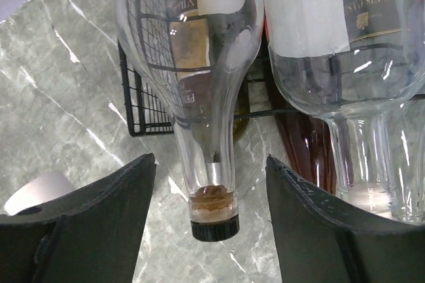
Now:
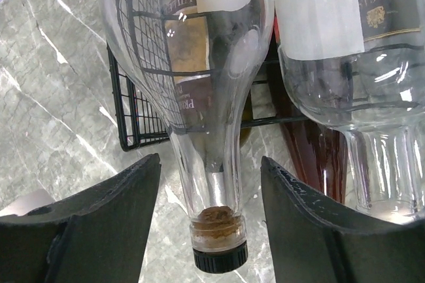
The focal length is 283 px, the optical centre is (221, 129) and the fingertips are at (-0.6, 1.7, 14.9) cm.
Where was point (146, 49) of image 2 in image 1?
[153, 48]
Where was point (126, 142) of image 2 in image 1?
[133, 129]
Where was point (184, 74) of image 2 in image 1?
[186, 71]
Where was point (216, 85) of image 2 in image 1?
[214, 79]
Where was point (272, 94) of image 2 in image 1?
[268, 91]
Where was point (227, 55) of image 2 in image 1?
[223, 52]
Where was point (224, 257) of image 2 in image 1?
[217, 227]
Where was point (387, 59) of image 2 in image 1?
[371, 57]
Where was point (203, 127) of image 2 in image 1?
[203, 119]
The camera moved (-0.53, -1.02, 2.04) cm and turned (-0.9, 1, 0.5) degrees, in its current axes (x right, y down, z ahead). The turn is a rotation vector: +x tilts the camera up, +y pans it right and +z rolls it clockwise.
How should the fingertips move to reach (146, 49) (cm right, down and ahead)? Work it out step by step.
Same point in image 1: (153, 48)
Lens distortion: small
Without the rotation = (153, 48) rotated by (0.9, -1, -0.5) degrees = (147, 43)
Disparity in y = 43 − 49 = -6 px, too small to triangulate
Depth ≈ 14.8 cm
Right of the camera = (x − centre x) × depth / focal length = (146 − 221) × 14.8 / 283 = -3.9 cm
Down from the camera = (y − centre y) × depth / focal length = (49 − 129) × 14.8 / 283 = -4.2 cm
Offset = (right, down, depth) − fingertips = (-3.9, -4.2, 14.8) − (-0.6, 1.7, 14.9) = (-3.3, -5.9, -0.1) cm
Between the fingers? no
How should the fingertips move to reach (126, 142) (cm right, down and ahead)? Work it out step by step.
Same point in image 1: (133, 129)
Lens distortion: small
Without the rotation = (133, 129) rotated by (0.9, -1, -0.5) degrees = (128, 125)
Disparity in y = 125 − 142 = -17 px
Pixels from centre = 125 − 129 = -4 px
Depth = (focal length × move down − pixels from centre × move ahead) / disparity = (283 × (-1.02) − (-4) × 2.04) / (-17) = (-288.66 − (-8.16)) / (-17) = -280.5 / (-17) = 16.5 cm
Right of the camera = (x − centre x) × depth / focal length = (126 − 221) × 16.5 / 283 = -5.5 cm
Down from the camera = (y − centre y) × depth / focal length = (142 − 129) × 16.5 / 283 = 0.8 cm
Offset = (right, down, depth) − fingertips = (-5.5, 0.8, 16.5) − (-0.6, 1.7, 14.9) = (-4.9, -0.9, 1.6) cm
Between the fingers? no
